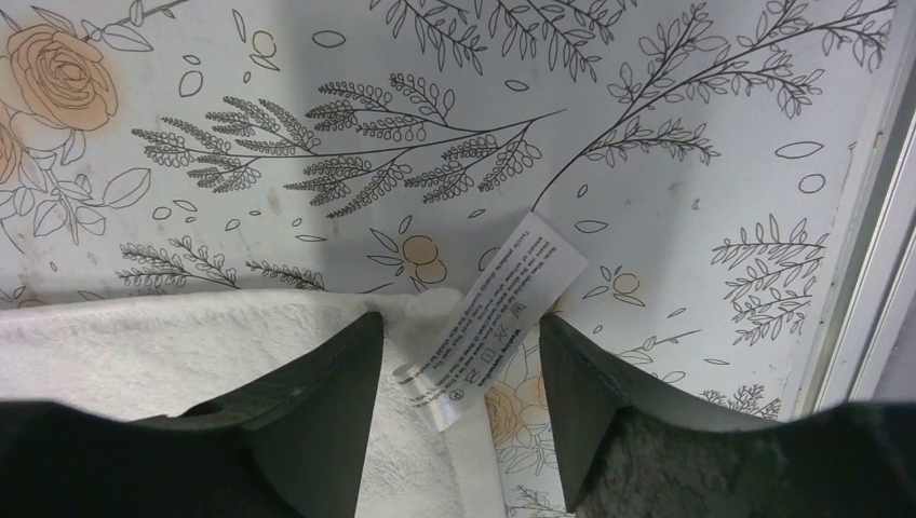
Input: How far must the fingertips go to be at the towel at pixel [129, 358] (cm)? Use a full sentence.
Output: Measured at the fingertips, my distance to the towel is 12.1cm.
